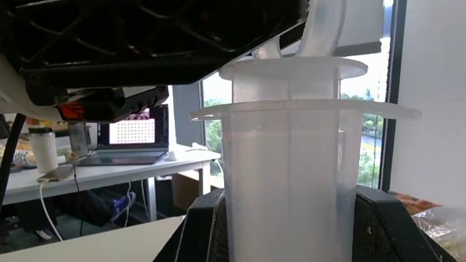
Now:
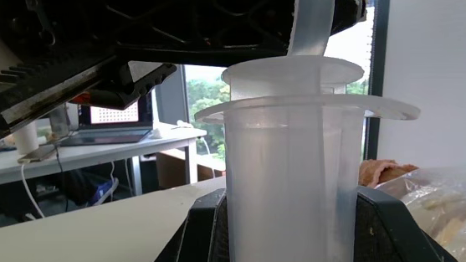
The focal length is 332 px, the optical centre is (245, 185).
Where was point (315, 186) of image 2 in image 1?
moved
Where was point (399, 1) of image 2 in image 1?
[413, 35]
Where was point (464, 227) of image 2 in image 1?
out of view
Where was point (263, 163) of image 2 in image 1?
moved
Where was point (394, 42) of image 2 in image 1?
[408, 75]
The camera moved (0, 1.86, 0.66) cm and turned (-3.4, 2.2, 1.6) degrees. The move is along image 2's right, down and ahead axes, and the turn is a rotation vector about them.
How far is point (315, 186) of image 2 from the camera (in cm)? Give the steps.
Same point in image 1: it moved, so can't triangulate
Depth by eye: about 7.6 cm
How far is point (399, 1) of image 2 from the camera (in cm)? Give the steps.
Same point in image 1: (413, 35)
Lens distortion: small
Corrected for the turn = (413, 35) rotated by (3.4, -2.2, -1.6) degrees = (397, 9)
Disparity in y = 9 - 1 = 8 px, too small to triangulate
Depth by eye: about 80.0 cm
